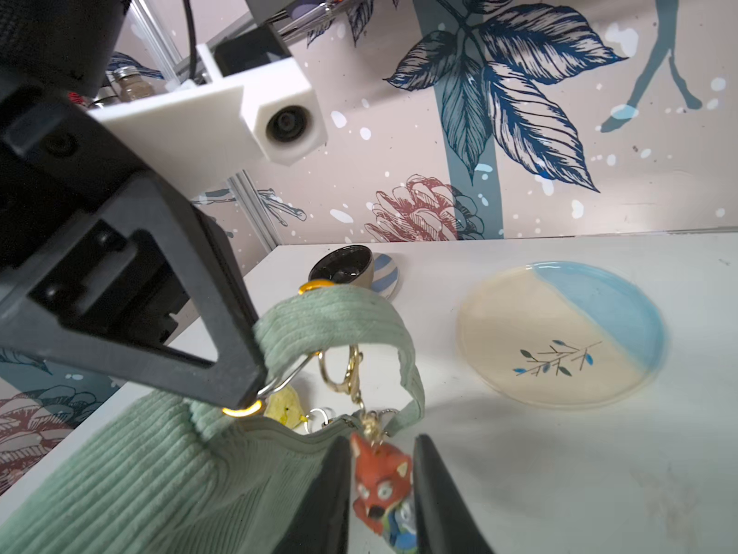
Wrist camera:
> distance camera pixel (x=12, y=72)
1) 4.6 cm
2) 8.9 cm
2)
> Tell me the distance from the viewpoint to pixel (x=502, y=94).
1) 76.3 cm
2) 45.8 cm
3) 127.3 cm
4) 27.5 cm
2)
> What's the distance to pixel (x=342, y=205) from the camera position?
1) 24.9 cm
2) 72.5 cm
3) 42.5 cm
2)
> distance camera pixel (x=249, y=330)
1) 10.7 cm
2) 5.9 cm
1)
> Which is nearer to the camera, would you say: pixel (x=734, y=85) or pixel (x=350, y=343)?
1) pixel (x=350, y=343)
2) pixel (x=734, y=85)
1)
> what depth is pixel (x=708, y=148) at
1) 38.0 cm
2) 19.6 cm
1)
